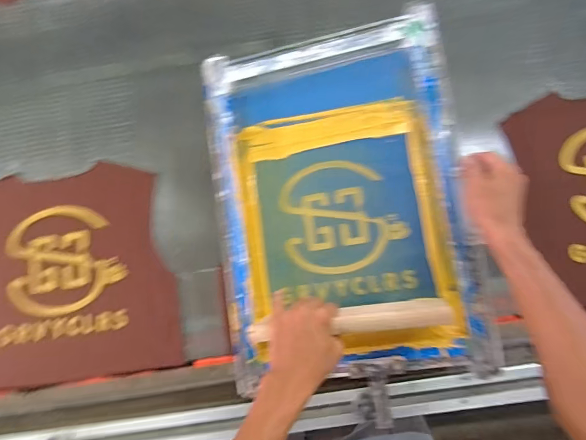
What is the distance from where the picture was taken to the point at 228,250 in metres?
0.618

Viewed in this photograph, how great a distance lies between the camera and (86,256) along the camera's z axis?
2.207 ft

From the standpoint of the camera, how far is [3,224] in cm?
69.2

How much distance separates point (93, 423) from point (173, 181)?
16.29 inches

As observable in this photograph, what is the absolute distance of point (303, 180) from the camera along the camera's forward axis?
2.026 feet

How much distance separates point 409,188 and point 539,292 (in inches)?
9.30

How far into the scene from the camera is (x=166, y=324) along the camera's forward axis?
64.5cm

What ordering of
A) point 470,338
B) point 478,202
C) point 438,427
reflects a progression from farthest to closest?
point 438,427 → point 470,338 → point 478,202

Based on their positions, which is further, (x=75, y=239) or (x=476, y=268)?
(x=75, y=239)

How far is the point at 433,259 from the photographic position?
0.551m

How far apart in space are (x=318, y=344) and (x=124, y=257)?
397mm

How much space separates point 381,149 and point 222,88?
0.289 meters

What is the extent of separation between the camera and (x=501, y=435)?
1.173m

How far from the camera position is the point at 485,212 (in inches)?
17.42

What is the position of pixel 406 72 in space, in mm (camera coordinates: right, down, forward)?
(182, -235, 572)

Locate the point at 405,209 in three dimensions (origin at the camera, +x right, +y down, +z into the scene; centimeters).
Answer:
(17.8, -1.7, 57.0)

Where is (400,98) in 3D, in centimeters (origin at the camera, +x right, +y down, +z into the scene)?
(17.4, -19.4, 57.9)

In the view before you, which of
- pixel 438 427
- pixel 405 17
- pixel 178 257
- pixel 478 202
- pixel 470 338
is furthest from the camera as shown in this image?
pixel 438 427

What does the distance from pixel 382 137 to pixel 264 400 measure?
40.6 cm

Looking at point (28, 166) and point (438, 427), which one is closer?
point (28, 166)

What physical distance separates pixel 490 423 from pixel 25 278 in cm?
135.3

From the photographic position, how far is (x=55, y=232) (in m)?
0.681

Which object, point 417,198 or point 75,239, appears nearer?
point 417,198
